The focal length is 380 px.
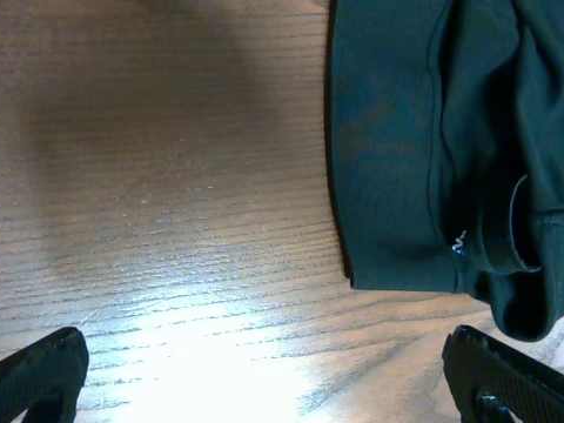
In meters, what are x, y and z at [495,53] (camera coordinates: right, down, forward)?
(0.115, -0.086, 0.209)

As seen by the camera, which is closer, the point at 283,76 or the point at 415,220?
the point at 283,76

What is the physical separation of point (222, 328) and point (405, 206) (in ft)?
0.380

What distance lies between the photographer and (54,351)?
0.079m

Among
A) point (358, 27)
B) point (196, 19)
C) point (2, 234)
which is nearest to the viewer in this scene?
point (2, 234)

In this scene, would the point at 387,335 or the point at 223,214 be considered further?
the point at 387,335

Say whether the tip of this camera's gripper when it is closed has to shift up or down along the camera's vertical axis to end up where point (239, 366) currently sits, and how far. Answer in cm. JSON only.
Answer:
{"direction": "down", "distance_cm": 4.3}

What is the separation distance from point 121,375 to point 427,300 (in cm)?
16.7

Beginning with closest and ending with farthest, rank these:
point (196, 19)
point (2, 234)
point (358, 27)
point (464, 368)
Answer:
point (464, 368), point (2, 234), point (196, 19), point (358, 27)

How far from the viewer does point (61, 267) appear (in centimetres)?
15.9

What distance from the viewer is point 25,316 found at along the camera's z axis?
0.156 meters

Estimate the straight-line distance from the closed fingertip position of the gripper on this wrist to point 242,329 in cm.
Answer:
9.7

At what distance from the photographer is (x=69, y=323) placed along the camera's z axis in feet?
0.530

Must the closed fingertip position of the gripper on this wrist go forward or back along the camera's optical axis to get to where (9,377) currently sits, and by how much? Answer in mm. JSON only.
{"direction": "back", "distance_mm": 29}

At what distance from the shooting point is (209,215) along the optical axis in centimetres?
17.9

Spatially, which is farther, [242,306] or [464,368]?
[242,306]

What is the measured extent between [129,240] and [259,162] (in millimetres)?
70

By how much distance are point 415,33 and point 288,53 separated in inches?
2.87

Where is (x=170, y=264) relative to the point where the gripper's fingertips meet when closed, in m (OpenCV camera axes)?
(-0.047, -0.009, 0.080)

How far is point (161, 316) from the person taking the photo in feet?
0.572

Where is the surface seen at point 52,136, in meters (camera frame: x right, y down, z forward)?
(-0.097, -0.031, 0.156)

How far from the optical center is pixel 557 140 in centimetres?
20.8

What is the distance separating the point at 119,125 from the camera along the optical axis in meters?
0.164

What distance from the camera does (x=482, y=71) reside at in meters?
0.211

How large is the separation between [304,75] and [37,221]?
0.460 ft

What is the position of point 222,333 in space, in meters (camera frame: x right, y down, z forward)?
(-0.029, 0.059, 0.184)

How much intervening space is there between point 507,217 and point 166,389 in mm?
179
